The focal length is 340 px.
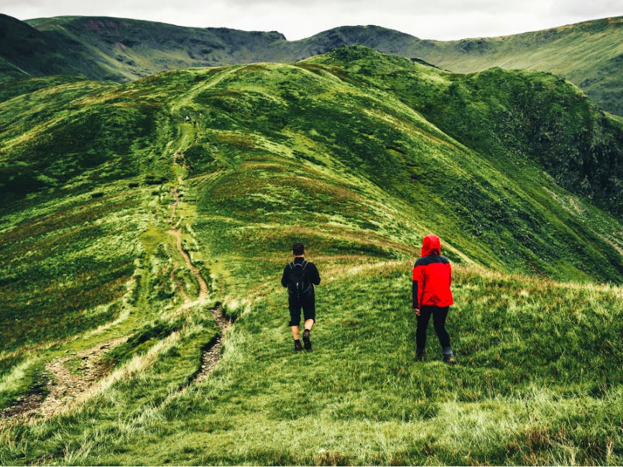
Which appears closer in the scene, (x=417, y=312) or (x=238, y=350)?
(x=417, y=312)

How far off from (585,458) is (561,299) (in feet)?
24.5

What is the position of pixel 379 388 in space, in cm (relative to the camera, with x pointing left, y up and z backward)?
(-191, -430, -934)

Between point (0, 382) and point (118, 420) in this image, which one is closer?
point (118, 420)

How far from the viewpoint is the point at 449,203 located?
76.3 metres

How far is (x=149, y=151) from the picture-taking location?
68.9 metres

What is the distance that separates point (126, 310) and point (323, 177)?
41.4 meters

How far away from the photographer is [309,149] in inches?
3109

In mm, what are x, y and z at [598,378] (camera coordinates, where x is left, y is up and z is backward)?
(-6299, -3186, -7140)

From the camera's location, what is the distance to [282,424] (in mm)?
8284

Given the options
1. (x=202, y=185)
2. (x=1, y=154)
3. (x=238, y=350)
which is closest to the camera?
(x=238, y=350)

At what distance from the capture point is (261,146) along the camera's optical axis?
69744 millimetres

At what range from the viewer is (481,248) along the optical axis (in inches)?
2588

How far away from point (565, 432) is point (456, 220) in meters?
72.8

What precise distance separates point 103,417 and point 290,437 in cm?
602

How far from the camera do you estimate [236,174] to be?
53707mm

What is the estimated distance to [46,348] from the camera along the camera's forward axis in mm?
18895

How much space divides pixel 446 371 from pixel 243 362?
7.41 meters

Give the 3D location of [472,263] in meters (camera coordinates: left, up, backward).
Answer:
(-22.74, -4.20, -46.79)

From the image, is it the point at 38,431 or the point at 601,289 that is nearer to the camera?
the point at 38,431

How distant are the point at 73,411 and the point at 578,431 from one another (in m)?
12.1

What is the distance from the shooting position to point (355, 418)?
26.2 feet

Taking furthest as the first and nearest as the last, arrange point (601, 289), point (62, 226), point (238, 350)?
point (62, 226), point (238, 350), point (601, 289)
